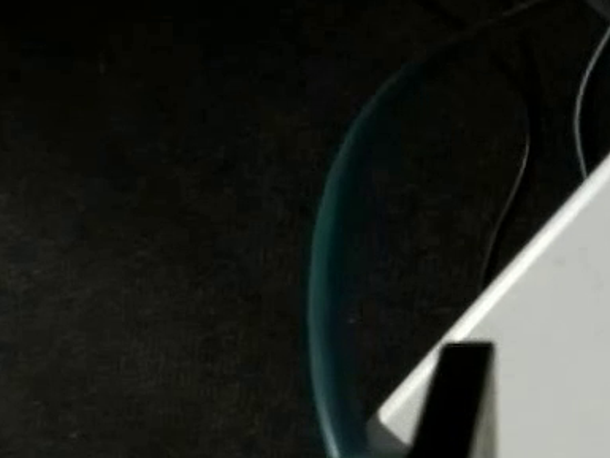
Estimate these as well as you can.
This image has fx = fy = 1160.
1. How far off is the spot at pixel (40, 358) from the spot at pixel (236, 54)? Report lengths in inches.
21.9 inches.
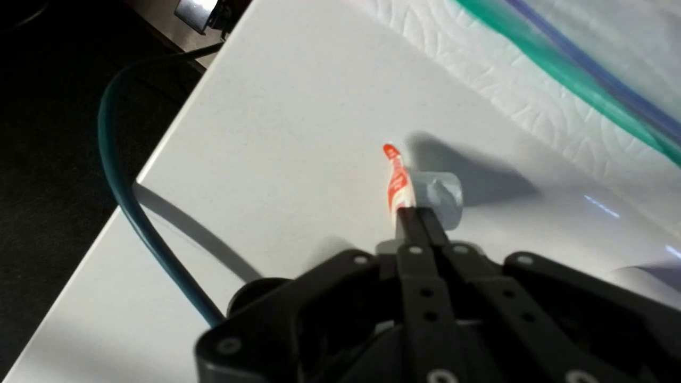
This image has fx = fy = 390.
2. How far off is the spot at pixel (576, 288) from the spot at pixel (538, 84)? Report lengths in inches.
4.4 inches.
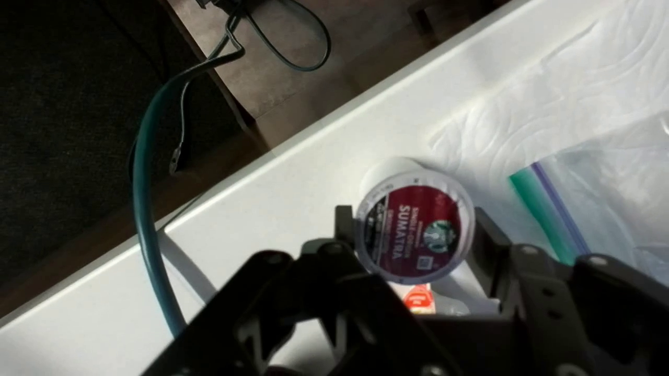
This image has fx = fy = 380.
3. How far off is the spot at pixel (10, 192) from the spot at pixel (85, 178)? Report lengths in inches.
9.3 inches.
